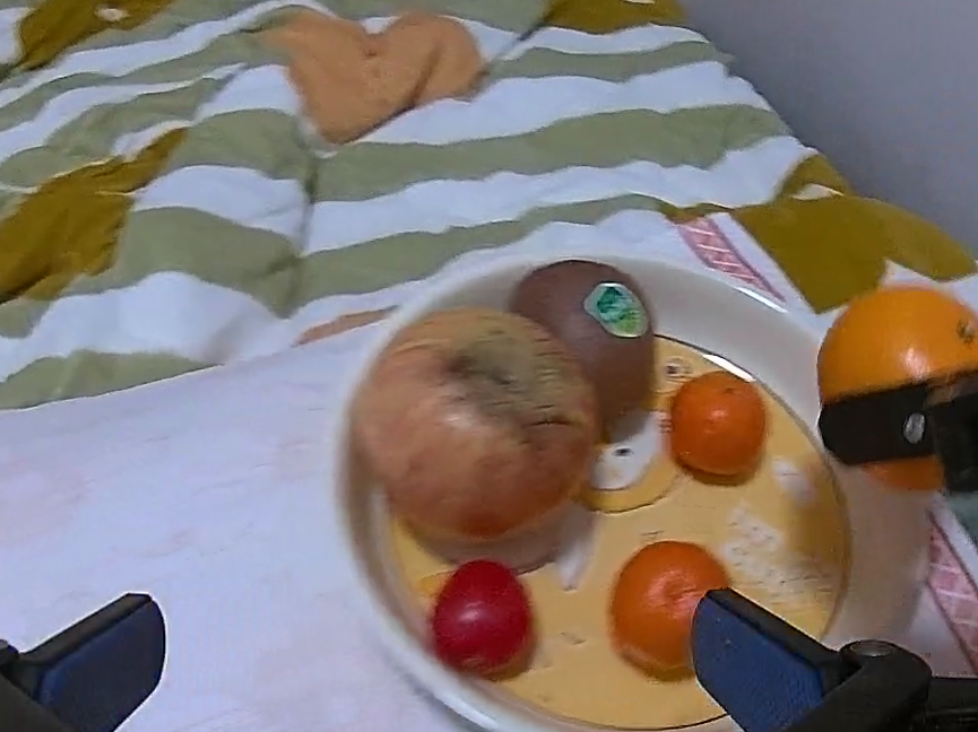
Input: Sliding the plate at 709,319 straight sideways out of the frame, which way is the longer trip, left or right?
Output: Left.
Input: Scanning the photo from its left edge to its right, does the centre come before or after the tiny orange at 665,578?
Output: Before.
